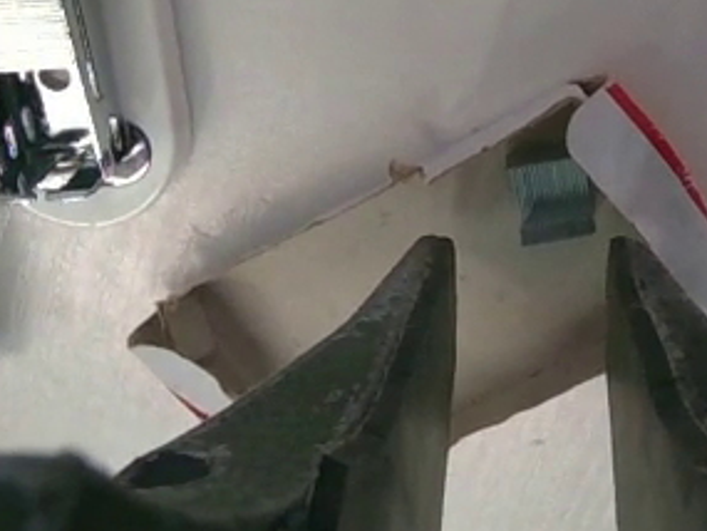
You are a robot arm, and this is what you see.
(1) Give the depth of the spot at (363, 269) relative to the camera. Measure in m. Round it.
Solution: approx. 0.16 meters
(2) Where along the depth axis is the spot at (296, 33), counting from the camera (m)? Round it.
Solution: approx. 0.15 meters
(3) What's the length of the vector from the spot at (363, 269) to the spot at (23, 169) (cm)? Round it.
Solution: approx. 5 centimeters
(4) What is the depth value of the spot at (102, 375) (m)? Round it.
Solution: approx. 0.18 meters
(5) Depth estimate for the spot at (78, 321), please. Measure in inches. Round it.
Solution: approx. 7 inches
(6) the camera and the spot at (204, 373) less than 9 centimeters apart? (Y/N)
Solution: N
